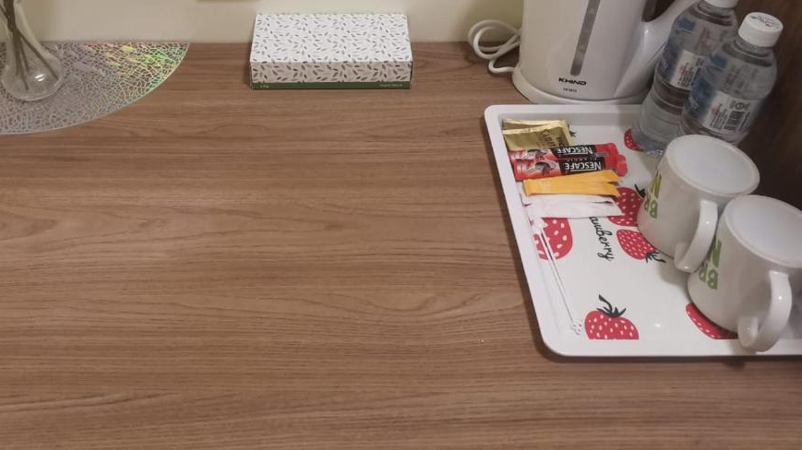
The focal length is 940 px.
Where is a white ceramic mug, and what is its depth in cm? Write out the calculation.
Location: (693, 196)
Opposite edges: (661, 251), (724, 141)
Span in the image = sqrt((724 - 661)^2 + (251 - 141)^2) = 127 px
Real span: about 11.4 cm
Distance = focal length * real span / span in the image = 940 * 11.4 / 127 = 84.4 cm
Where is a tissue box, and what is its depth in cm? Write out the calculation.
Location: (330, 53)
Opposite edges: (251, 53), (410, 51)
Span in the image = sqrt((410 - 251)^2 + (53 - 51)^2) = 159 px
Real span: about 17.9 cm
Distance = focal length * real span / span in the image = 940 * 17.9 / 159 = 105.8 cm
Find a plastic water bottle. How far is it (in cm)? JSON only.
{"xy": [685, 61], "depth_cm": 92.8}
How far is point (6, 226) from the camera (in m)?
0.918
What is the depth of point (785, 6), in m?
0.886
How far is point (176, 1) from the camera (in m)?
1.108
